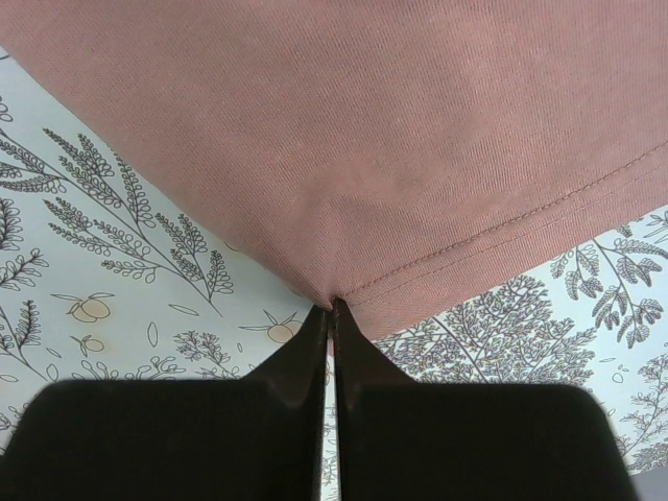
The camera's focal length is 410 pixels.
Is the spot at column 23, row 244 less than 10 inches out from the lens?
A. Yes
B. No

A

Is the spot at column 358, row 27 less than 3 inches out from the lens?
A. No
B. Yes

A

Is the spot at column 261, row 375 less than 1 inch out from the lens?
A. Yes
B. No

B

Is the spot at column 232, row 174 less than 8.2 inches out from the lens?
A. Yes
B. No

A

